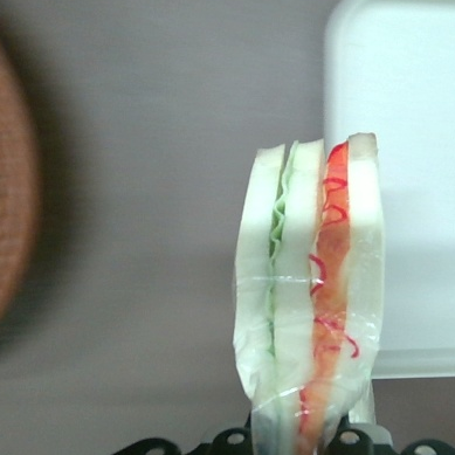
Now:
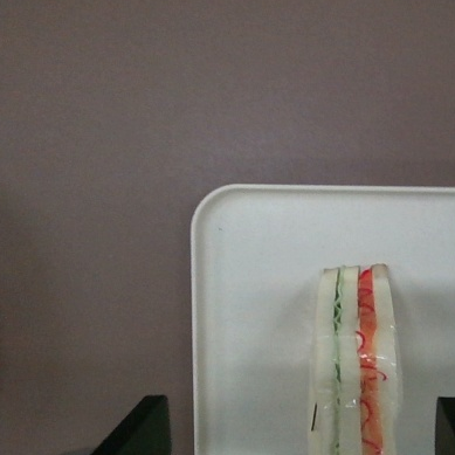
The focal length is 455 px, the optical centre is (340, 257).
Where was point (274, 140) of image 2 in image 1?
out of view
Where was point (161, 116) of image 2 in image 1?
out of view
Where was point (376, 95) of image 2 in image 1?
out of view
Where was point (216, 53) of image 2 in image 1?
out of view
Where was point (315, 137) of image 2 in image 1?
out of view
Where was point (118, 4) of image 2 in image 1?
out of view
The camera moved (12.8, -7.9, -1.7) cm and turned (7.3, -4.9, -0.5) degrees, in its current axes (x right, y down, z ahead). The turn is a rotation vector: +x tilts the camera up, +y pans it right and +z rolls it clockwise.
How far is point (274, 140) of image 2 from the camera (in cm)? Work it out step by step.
Match in image 1: out of view, so can't triangulate
Estimated depth ≈ 32.5 cm
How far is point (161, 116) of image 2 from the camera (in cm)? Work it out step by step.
Match in image 1: out of view, so can't triangulate
Estimated depth ≈ 32.5 cm
